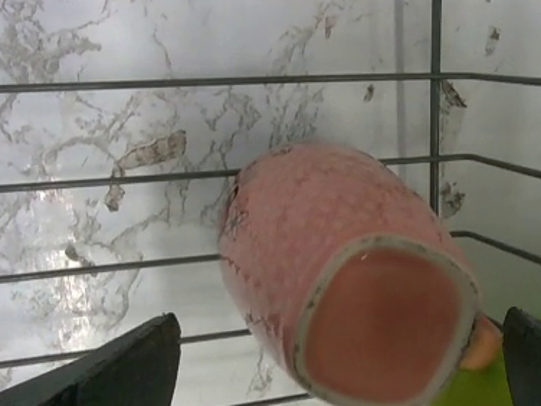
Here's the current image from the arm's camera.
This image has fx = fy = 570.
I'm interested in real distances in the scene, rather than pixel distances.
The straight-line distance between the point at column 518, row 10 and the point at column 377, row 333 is 0.173 m.
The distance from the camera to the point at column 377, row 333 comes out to 0.121 m.
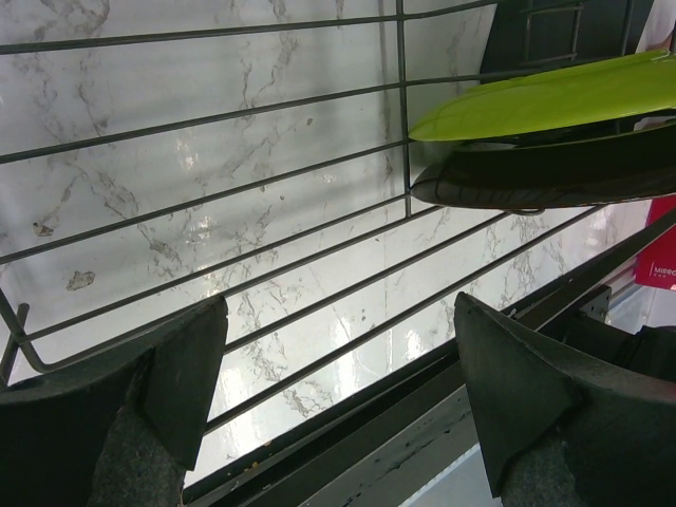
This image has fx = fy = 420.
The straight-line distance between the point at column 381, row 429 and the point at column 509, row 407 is 0.253 m.
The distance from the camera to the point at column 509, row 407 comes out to 0.100 m.
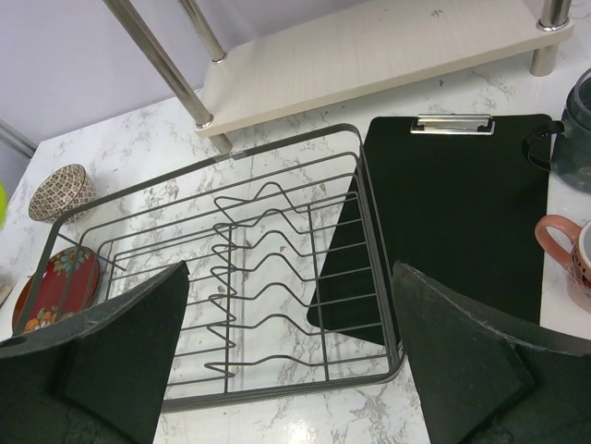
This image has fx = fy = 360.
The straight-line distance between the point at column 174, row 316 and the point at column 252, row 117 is 0.430 m.
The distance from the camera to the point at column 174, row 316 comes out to 0.132 m.
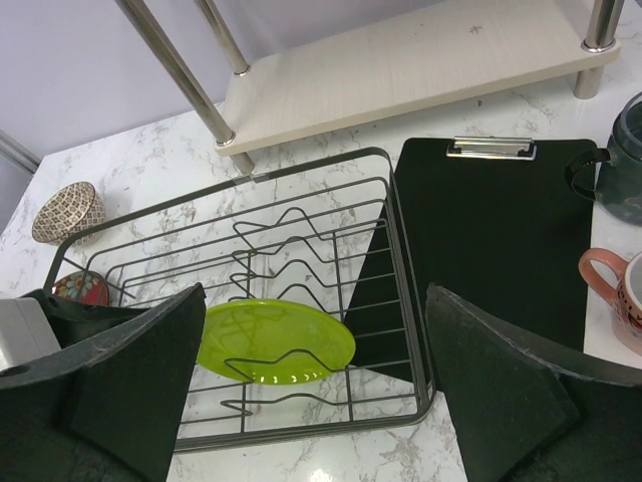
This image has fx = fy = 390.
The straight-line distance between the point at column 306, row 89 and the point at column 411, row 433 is 0.448 m.
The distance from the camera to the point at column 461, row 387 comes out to 0.113 m.
